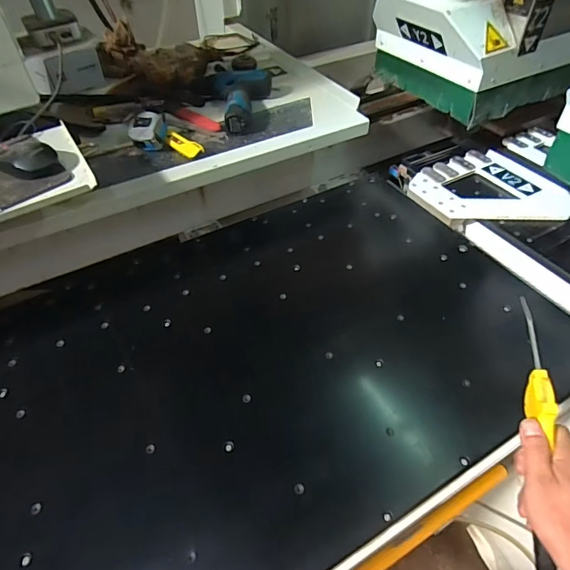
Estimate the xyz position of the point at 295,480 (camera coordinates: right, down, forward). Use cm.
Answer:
(1.3, 24.0, 52.6)

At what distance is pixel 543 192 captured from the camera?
908 mm

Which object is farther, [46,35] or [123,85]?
[123,85]

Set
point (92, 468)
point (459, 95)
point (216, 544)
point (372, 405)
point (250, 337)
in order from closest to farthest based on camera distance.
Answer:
point (216, 544)
point (92, 468)
point (372, 405)
point (250, 337)
point (459, 95)

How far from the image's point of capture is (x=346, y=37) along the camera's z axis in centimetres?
174.1

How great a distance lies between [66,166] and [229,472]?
1.531ft

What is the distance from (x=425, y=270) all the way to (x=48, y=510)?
26.25 inches

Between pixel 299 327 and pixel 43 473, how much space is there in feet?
1.296

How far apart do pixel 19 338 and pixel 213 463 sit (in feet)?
1.220

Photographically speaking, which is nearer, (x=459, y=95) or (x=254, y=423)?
(x=254, y=423)

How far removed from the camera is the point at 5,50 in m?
0.604

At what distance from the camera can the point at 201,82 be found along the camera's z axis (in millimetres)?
971

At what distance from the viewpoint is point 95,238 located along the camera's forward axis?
1008 millimetres

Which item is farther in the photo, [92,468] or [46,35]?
[46,35]

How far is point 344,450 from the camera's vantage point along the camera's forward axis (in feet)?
1.841

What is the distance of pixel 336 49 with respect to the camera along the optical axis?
1.771 metres

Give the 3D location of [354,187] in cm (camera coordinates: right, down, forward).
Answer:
(15.4, -21.6, 94.2)

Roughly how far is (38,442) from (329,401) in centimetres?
38.9

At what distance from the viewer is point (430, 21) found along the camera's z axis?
33.16 inches

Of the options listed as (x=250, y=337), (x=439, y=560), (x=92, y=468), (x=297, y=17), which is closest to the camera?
(x=92, y=468)

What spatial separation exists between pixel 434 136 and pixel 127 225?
97.2 centimetres

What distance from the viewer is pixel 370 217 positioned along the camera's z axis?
2.891 ft

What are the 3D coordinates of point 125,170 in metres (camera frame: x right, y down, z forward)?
(-0.291, -0.209, 0.777)
